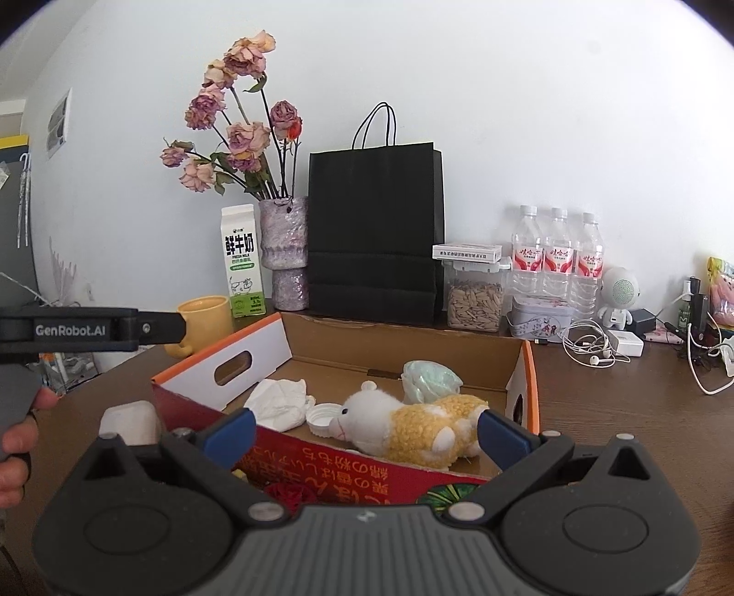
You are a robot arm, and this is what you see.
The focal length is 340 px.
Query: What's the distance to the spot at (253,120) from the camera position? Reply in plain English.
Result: 27.7 inches or so.
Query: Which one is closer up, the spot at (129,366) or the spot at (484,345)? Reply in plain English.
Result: The spot at (484,345).
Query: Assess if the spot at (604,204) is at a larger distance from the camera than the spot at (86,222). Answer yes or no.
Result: no
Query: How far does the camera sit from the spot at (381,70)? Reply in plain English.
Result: I'd estimate 22.5 inches.
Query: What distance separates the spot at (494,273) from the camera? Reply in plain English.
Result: I'd estimate 20.6 inches.
